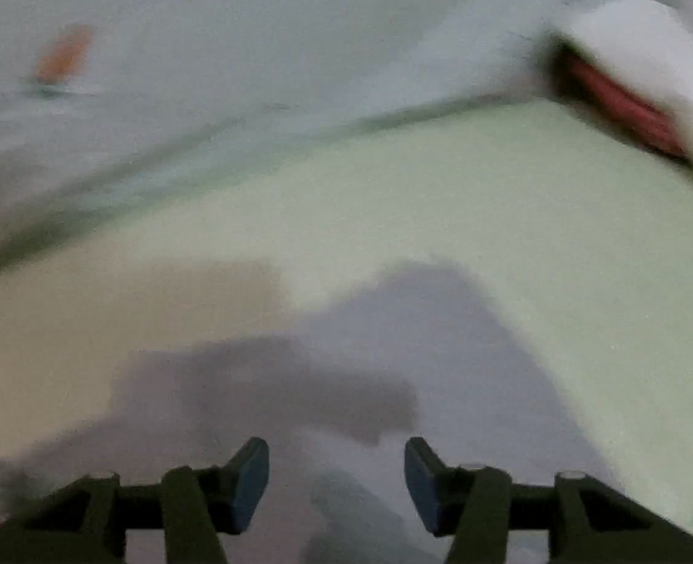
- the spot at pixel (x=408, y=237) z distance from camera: 0.344 metres.
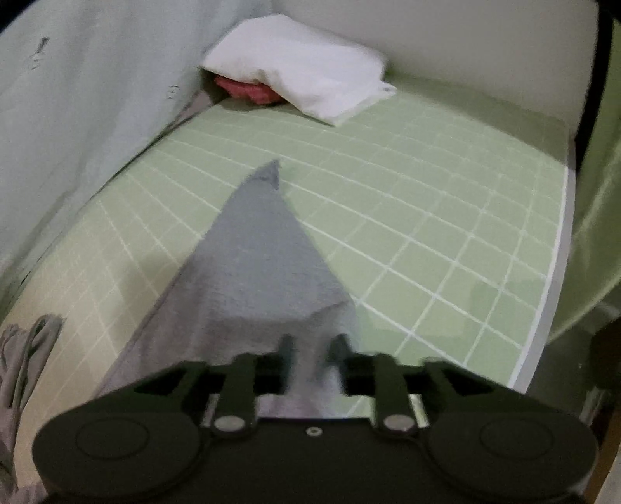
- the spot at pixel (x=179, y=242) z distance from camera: 0.290 metres.
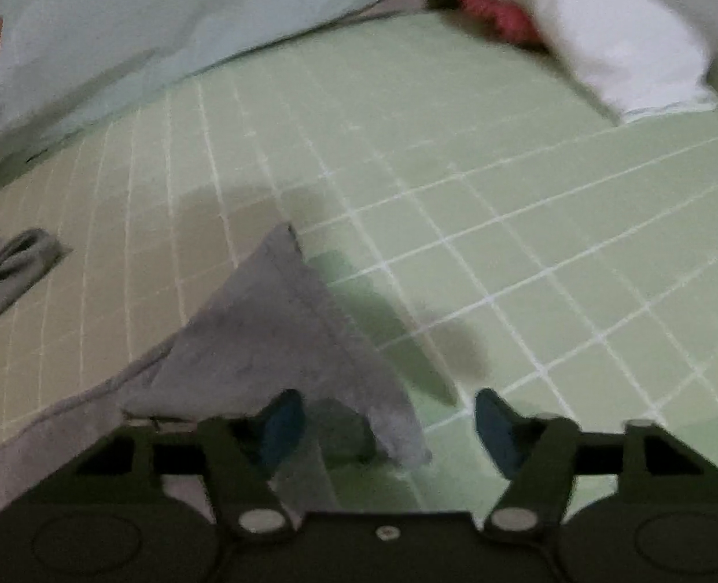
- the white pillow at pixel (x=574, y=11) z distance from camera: 0.311 metres.
